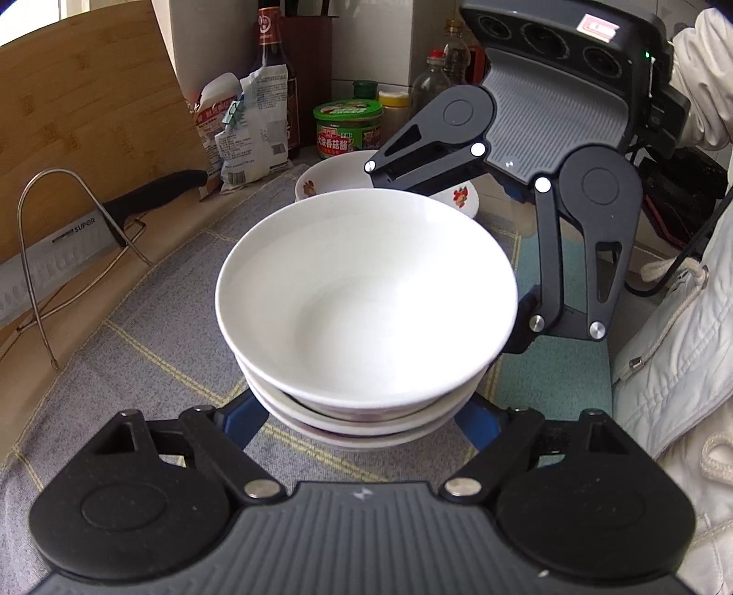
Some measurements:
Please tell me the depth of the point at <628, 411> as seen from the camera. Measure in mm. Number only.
191
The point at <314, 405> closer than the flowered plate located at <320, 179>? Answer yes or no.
Yes
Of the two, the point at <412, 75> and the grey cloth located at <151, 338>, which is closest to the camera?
grey cloth located at <151, 338>
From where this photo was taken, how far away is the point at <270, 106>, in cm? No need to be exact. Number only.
38
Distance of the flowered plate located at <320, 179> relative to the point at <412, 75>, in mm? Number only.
306
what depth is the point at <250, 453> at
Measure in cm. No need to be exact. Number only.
19
